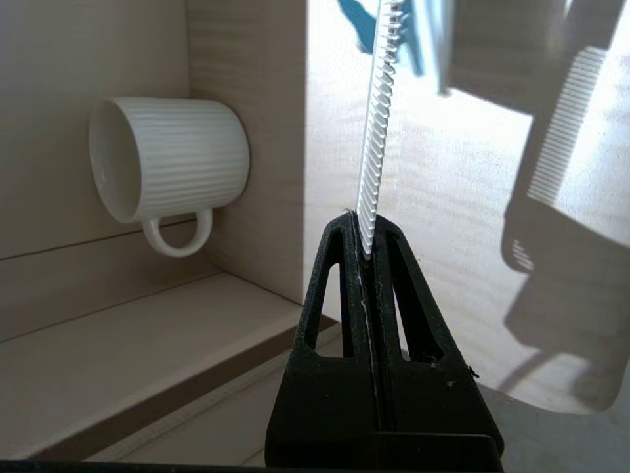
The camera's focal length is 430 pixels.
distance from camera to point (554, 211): 21 cm
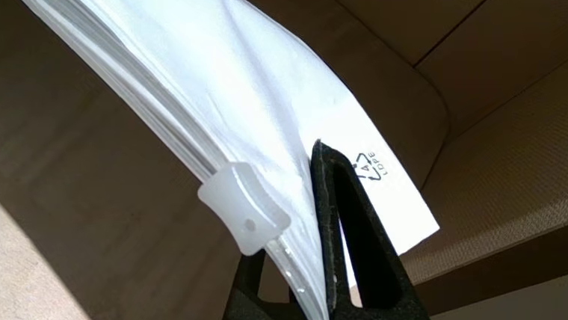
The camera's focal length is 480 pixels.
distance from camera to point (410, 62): 33 cm
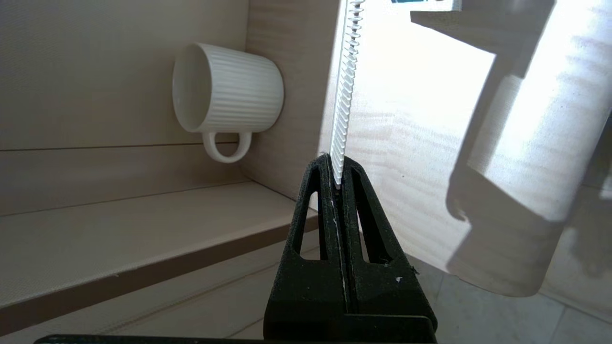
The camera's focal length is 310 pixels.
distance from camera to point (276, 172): 39 cm
